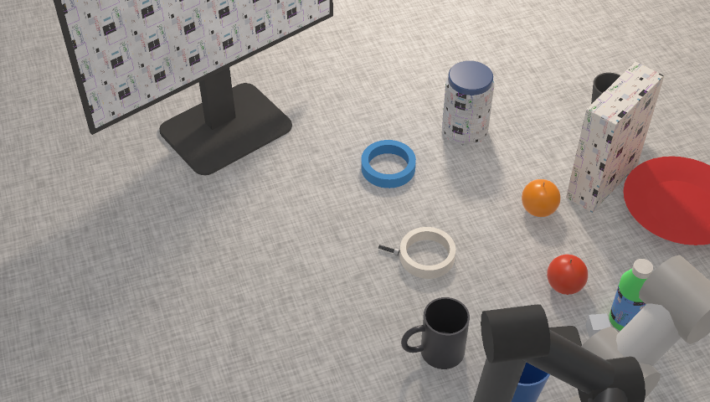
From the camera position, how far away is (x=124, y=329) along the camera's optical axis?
1.691m

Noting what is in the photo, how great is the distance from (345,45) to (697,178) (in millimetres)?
762

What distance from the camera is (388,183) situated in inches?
74.32

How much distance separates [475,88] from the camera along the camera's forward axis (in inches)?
73.27

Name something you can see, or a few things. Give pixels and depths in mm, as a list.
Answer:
- cube [597, 323]: 1661 mm
- box [614, 136]: 1713 mm

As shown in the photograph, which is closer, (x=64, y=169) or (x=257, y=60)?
(x=64, y=169)

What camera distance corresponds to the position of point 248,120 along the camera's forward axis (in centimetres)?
200.2

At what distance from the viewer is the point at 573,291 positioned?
1.705 metres

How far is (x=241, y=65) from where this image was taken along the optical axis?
2.122 meters

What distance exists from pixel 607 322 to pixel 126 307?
796mm

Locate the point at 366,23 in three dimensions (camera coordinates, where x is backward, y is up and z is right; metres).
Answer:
(-2.213, 0.384, 0.024)

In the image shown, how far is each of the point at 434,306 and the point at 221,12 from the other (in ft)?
2.097

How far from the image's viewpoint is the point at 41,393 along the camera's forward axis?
5.289 ft

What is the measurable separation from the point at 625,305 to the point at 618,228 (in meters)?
0.230

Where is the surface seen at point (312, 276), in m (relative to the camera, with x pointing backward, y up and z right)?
(-1.762, -0.130, -0.073)

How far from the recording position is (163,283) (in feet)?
5.752

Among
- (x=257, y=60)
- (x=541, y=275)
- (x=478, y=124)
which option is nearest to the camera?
(x=541, y=275)

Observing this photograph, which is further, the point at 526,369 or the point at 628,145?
the point at 628,145
